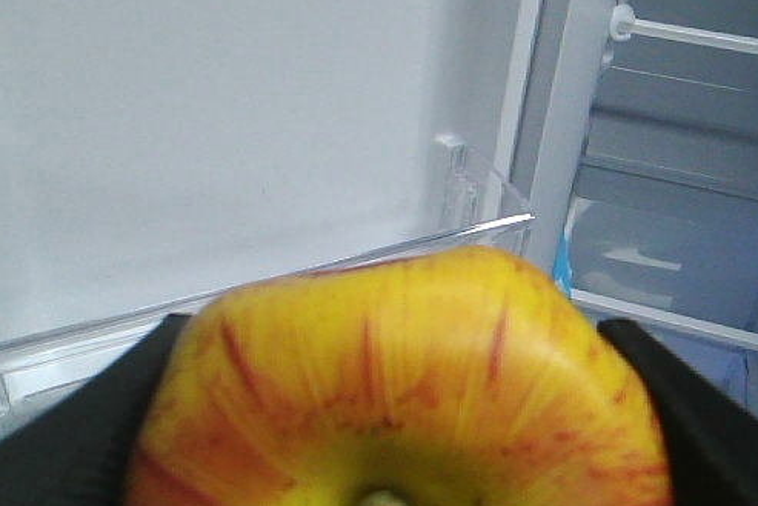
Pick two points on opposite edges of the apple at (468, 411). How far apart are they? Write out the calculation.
Actual span ≈ 5.7 cm
Edge pixels: (148, 411), (652, 411)
Apparent span = 652 - 148 = 504 px
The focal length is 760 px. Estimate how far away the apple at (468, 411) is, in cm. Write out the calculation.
Depth = focal length * actual span / apparent span = 760 * 5.7 / 504 = 8.6 cm
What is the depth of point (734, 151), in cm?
104.2
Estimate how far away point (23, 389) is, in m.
0.37
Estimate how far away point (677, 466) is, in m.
0.09
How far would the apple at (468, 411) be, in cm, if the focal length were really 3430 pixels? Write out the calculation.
Depth = focal length * actual span / apparent span = 3430 * 5.7 / 504 = 38.8 cm
